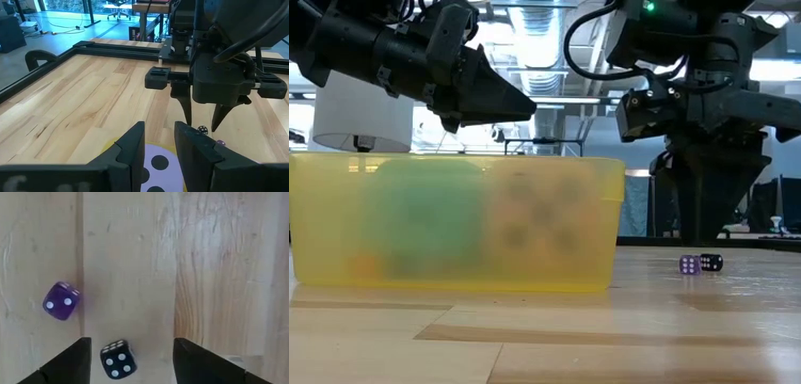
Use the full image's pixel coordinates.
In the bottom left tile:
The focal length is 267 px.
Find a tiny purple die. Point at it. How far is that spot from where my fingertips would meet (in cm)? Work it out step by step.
Where the fingertips would meet: pixel (134, 347), depth ≈ 10.9 cm
Tiny purple die: pixel (62, 301), depth ≈ 11.6 cm
Forward = object depth − fingertip depth = 11.6 − 10.9 = 0.7 cm
Right of the fingertips ≈ -3.0 cm
Down from the fingertips ≈ -1.9 cm
Total distance = √(forward² + right² + down²) = √(0.7² + (-3.0)² + (-1.9)²) = 3.6 cm
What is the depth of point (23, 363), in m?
0.14
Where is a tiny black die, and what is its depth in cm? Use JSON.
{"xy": [118, 359], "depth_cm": 12.4}
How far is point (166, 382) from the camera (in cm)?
13.3
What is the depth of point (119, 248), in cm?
12.4
